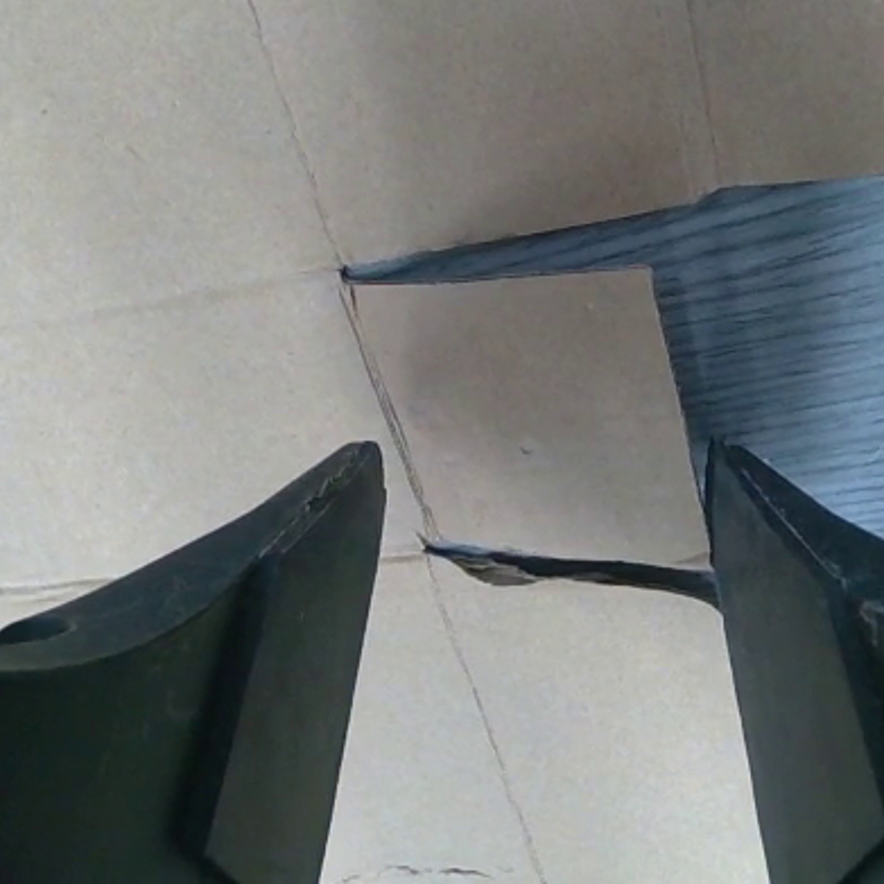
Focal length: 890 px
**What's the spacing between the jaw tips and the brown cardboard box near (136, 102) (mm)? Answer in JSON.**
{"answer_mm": 88}

